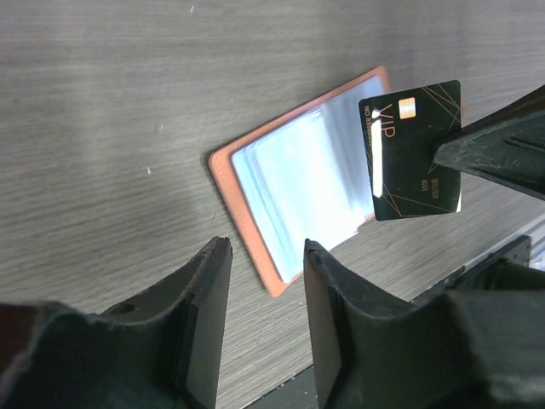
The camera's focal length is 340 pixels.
The fingertips would draw level with the card located at (404,123) after a forward move of 8.5 cm.
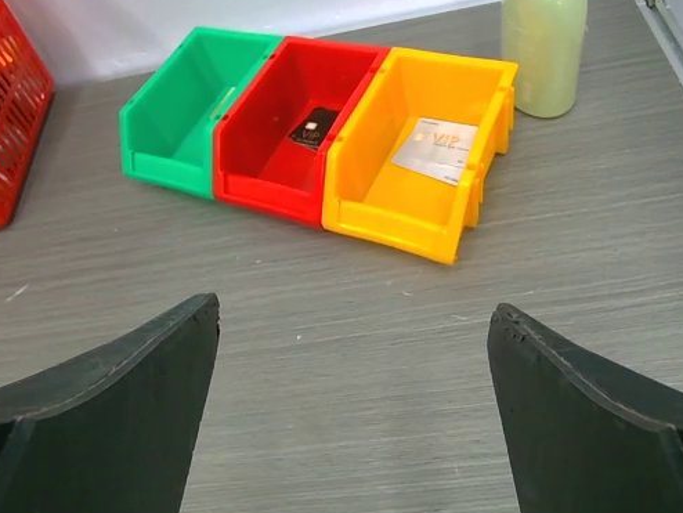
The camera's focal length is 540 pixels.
The fingertips would draw level with the white card located at (436,148) after a forward move of 31.7 cm.
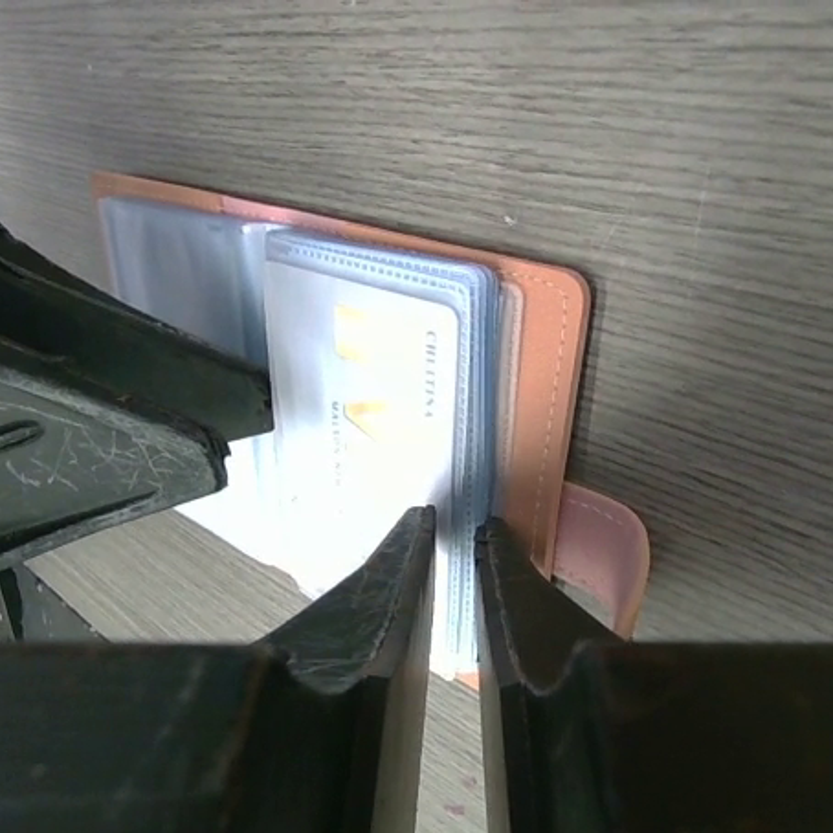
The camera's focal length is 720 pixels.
The fingertips would draw level with the white credit card located at (362,356) after a forward move of 2.6 cm.
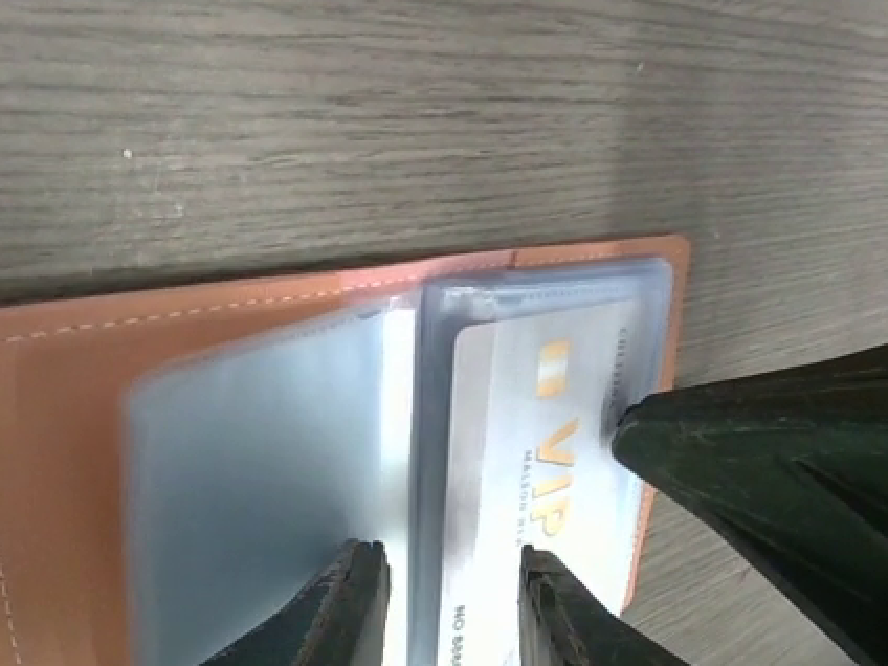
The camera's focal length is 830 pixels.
The fingertips would draw level with the white credit card located at (541,392) after a forward move of 3.3 cm.
